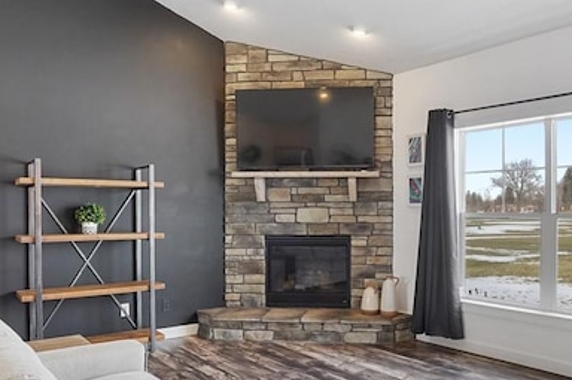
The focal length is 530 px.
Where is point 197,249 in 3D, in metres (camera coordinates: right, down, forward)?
(-0.87, 0.60, 5.39)

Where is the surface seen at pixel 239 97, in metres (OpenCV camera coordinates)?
(-0.45, -0.91, 5.34)

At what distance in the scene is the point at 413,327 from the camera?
4631 millimetres

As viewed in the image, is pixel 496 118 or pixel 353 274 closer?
pixel 496 118

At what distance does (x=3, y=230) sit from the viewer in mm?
4464

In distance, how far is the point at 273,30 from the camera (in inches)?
196

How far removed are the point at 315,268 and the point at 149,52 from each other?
2.63 m

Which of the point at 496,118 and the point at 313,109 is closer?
the point at 496,118

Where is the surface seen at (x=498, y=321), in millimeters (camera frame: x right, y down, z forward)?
(1758, 1086, 4164)

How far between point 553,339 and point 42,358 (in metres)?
3.39

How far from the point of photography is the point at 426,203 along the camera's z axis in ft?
15.1

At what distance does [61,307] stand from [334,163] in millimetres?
2718

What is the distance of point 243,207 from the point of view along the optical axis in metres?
5.49

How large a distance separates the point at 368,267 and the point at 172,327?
2008 millimetres

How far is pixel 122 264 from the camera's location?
197 inches

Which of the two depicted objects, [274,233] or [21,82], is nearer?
[21,82]

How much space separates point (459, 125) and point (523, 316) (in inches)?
67.0

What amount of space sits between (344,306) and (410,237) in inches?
38.7

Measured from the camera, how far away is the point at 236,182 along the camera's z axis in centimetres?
552

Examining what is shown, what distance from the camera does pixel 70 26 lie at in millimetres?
4825

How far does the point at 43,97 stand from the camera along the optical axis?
467 cm
